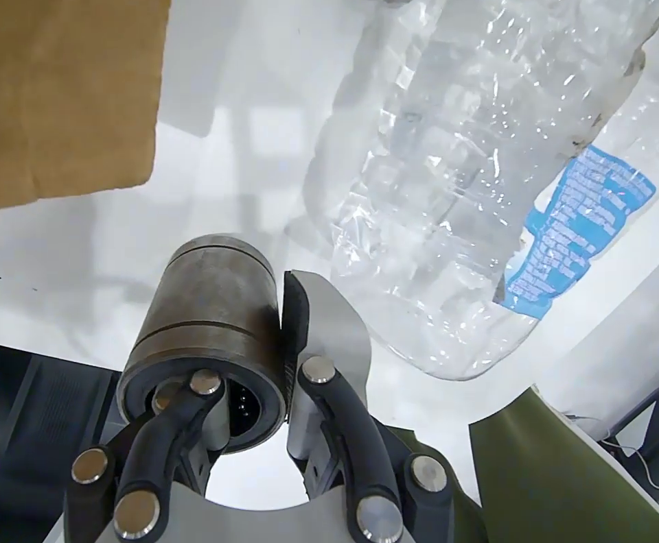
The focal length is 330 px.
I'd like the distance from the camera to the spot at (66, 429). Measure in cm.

From the viewpoint of this photo, the spot at (66, 429) is 51.1cm away.

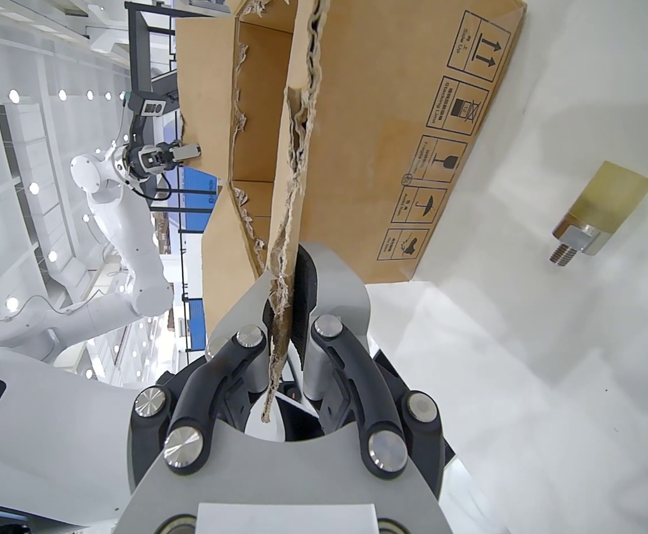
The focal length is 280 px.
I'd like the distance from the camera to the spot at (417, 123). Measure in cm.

From the viewpoint of this photo, the spot at (417, 123) is 19.0cm away.

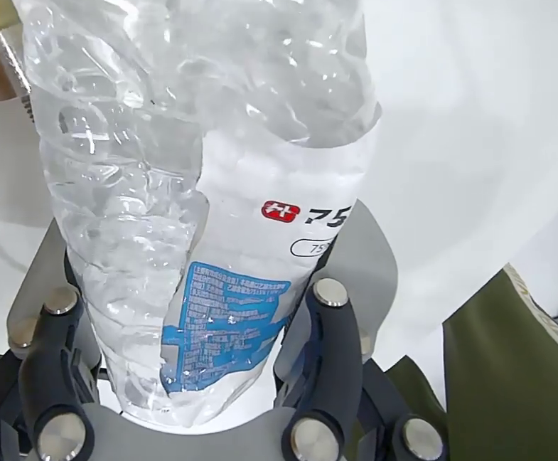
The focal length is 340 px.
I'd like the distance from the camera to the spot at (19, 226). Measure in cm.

From the viewpoint of this photo, the spot at (19, 226) is 11.8cm away.

